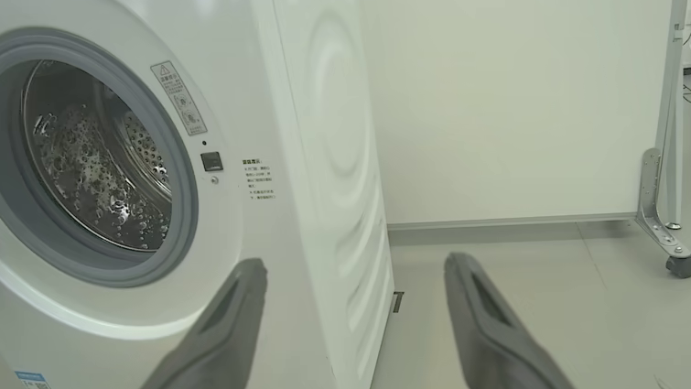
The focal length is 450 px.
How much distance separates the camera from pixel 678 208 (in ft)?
3.532

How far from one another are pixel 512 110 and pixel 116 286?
88.7cm

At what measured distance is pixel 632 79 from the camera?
969mm

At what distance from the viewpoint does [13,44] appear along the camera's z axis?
0.524 metres

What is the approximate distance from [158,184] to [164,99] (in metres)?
0.223

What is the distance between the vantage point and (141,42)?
484mm

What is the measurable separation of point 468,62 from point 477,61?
0.020 meters

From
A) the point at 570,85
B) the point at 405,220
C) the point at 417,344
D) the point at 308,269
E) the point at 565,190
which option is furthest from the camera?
the point at 405,220

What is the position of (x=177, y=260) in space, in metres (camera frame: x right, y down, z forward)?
(-0.219, 0.089, 0.599)

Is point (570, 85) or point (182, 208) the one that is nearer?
point (182, 208)

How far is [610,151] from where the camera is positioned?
40.83 inches

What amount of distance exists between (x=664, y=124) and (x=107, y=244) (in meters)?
1.151

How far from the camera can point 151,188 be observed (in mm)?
693

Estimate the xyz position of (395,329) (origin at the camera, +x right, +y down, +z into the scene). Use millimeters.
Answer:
(109, 283, 922)

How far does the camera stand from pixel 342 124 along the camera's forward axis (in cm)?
66.9

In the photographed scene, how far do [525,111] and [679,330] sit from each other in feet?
1.796

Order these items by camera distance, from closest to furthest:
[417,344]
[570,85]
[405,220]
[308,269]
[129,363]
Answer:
[308,269], [129,363], [417,344], [570,85], [405,220]

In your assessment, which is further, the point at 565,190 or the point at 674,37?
the point at 565,190

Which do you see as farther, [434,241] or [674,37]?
[434,241]

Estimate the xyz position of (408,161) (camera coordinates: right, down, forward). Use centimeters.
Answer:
(16.8, -8.0, 115.4)

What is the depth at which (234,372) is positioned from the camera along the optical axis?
89mm

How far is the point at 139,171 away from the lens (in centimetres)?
70.4

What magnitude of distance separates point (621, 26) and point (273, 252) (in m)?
0.892
